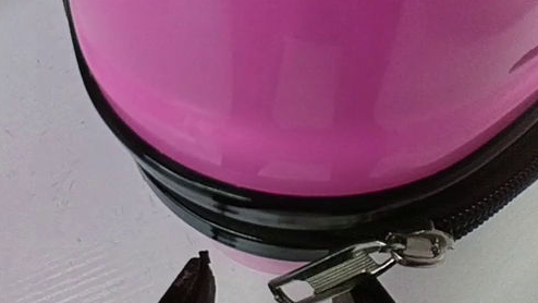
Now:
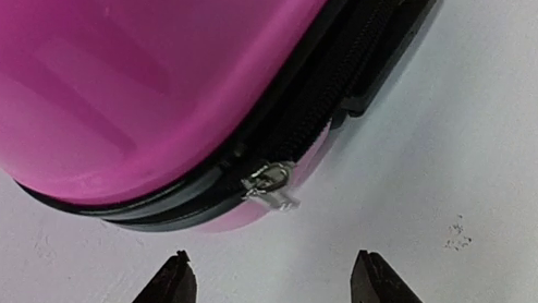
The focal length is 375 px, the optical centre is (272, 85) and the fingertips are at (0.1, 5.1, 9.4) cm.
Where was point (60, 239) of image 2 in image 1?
[87, 191]
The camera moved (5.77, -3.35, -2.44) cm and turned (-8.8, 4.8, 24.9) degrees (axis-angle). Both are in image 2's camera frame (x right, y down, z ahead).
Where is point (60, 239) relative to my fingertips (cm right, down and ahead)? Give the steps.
In image 1: (87, 191)
Lens distortion: too large to triangulate
Estimated depth ≈ 22.4 cm
Right of the camera ≈ -15.2 cm
Down from the camera ≈ 11.0 cm
From the fingertips = (right, down, depth) − fingertips = (-15.2, 11.0, 22.4) − (0.1, 5.1, 9.4) = (-15.3, 5.9, 13.0) cm
Would closing now pinch that exact spot? no
